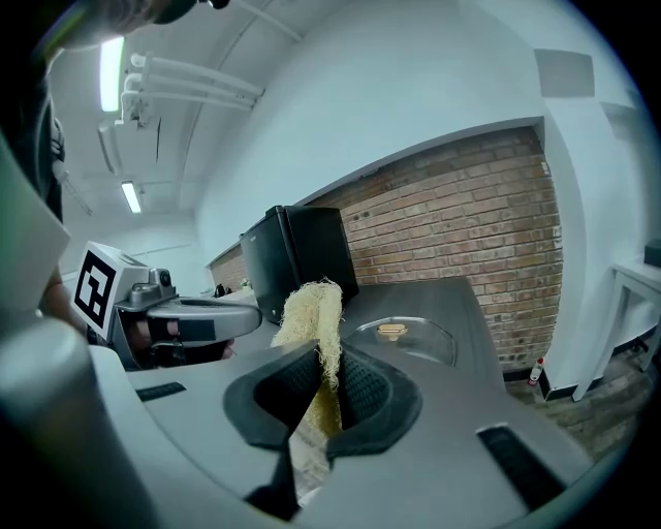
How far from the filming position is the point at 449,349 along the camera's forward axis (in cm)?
28.8

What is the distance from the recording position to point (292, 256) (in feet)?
1.766

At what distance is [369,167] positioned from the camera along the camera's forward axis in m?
0.756

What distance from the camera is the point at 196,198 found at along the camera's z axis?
2.991 meters

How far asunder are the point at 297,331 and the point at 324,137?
1.077 m

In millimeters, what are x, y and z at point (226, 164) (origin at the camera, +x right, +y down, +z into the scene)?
(-1385, -1309, 1693)

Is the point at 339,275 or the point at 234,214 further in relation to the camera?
the point at 234,214

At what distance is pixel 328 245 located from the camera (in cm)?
69.0

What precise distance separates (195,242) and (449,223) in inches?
186.17

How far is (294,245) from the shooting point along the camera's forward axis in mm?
546

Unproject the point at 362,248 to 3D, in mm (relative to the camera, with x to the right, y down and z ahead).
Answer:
(216, -82, 997)

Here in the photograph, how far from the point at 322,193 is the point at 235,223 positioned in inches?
52.56

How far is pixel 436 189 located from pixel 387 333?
751 mm

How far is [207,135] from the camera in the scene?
1.483 metres

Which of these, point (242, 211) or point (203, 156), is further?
point (203, 156)

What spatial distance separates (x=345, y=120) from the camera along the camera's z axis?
714mm

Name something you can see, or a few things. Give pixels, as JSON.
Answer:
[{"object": "lid", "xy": [402, 338]}, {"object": "pale yellow loofah scrubber", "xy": [327, 315]}]

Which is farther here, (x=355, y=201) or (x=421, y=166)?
(x=355, y=201)
